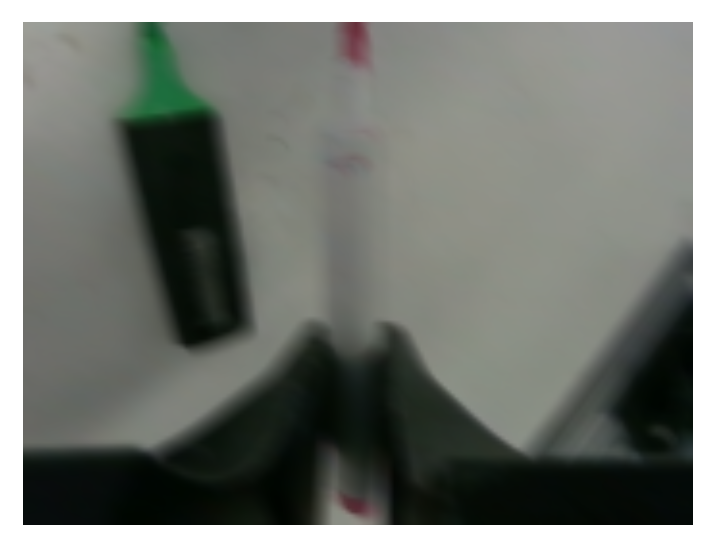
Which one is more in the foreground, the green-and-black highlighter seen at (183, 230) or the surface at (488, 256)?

the green-and-black highlighter seen at (183, 230)

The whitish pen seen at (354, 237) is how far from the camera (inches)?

roughly 4.3 inches

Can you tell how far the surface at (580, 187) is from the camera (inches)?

roughly 11.1 inches

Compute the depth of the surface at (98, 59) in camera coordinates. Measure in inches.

roughly 6.6 inches

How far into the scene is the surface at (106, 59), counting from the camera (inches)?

roughly 6.6 inches

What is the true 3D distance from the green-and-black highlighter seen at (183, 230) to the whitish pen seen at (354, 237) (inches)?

roughly 3.4 inches

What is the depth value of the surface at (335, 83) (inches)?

roughly 8.1 inches

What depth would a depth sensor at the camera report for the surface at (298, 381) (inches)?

roughly 4.2 inches

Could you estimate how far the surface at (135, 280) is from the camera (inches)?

roughly 7.3 inches

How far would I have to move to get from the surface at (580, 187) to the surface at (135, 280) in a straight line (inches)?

roughly 8.4 inches

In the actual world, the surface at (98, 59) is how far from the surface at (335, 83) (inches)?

roughly 3.0 inches

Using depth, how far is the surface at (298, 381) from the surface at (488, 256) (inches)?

roughly 6.7 inches

